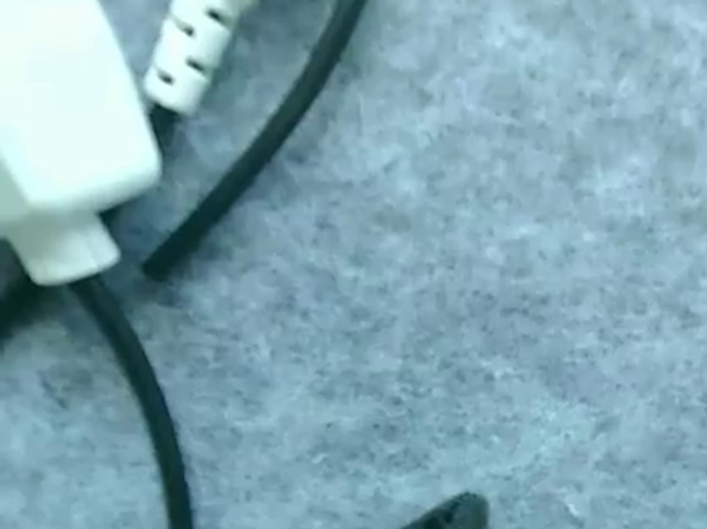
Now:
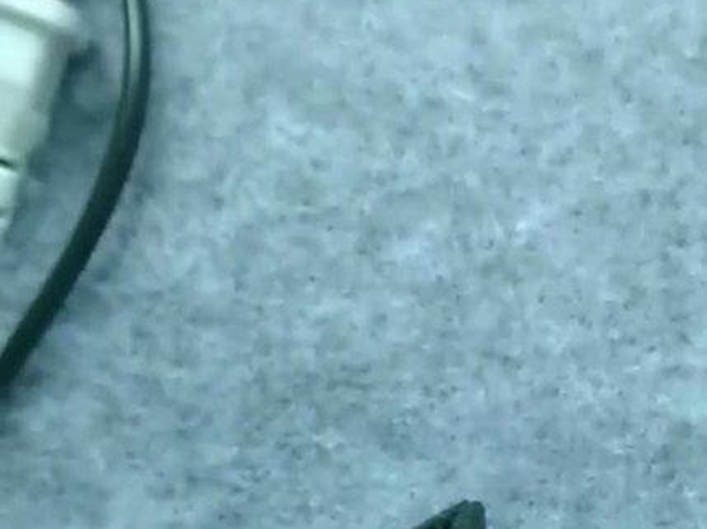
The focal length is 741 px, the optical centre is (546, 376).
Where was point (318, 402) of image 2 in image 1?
[492, 327]
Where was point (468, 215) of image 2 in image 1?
[679, 154]
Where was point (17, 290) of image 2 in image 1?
[213, 158]
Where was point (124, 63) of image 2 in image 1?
out of view
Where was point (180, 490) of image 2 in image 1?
[340, 392]
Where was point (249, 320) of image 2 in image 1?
[436, 229]
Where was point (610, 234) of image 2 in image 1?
out of view
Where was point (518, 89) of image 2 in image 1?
out of view
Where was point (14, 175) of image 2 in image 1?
[223, 31]
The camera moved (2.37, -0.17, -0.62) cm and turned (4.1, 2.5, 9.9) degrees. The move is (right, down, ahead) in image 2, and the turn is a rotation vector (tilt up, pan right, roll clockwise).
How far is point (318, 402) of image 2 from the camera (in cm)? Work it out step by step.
Same point in image 1: (492, 327)
Lens distortion: small
Corrected for the turn = (492, 327) rotated by (-4.1, -2.5, -9.9) degrees = (457, 393)
Shift in x = 457 − 318 = 139 px
Pixels from centre = 457 − 546 = -89 px
Depth = (focal length × move right − pixels from centre × move ahead) ÷ shift = (741 × 2.37 − (-89) × (-0.62)) ÷ 139 = (1756.17 − 55.18) ÷ 139 = 1700.99 ÷ 139 = 12.2 cm
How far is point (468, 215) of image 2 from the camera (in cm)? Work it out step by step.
Same point in image 1: (679, 154)
Lens distortion: small
Corrected for the turn = (679, 154) rotated by (-4.1, -2.5, -9.9) degrees = (609, 195)
Shift in x = 609 − 468 = 141 px
Pixels from centre = 609 − 546 = 63 px
Depth = (focal length × move right − pixels from centre × move ahead) ÷ shift = (741 × 2.37 − 63 × (-0.62)) ÷ 141 = (1756.17 − (-39.06)) ÷ 141 = 1795.23 ÷ 141 = 12.7 cm
